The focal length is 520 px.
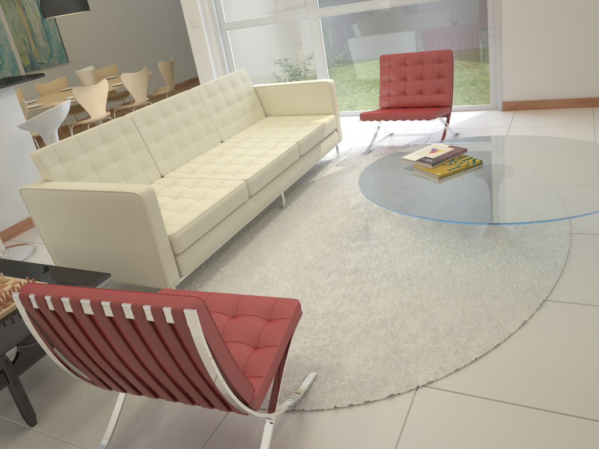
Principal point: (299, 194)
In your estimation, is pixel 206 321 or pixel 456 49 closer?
pixel 206 321

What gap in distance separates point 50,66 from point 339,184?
6.02 metres

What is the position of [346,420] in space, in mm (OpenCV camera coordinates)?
(179, 871, 1995)

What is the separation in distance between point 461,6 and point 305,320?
403 centimetres

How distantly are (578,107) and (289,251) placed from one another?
356 cm

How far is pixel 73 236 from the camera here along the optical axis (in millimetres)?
2998

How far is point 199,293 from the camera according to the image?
227 centimetres

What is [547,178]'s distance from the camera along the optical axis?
2755 millimetres

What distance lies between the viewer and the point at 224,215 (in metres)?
3.21

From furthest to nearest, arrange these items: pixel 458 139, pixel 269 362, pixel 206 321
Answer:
pixel 458 139 → pixel 269 362 → pixel 206 321

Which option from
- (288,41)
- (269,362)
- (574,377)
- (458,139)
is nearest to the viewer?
(269,362)

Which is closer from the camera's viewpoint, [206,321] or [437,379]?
[206,321]

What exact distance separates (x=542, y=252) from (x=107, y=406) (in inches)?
91.3

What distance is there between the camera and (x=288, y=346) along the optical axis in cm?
198

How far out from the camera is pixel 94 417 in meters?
2.23

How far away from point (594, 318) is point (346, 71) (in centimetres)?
437

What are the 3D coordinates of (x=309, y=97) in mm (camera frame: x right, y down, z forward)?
(94, -883, 4733)

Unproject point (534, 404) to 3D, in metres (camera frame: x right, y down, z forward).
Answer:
(0.87, 0.78, 1.92)

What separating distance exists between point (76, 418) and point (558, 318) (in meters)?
2.17

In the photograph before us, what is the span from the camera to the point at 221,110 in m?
4.48

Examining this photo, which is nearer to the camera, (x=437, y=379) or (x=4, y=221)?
(x=437, y=379)

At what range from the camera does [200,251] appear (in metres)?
3.02

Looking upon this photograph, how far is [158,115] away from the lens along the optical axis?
3.87 metres
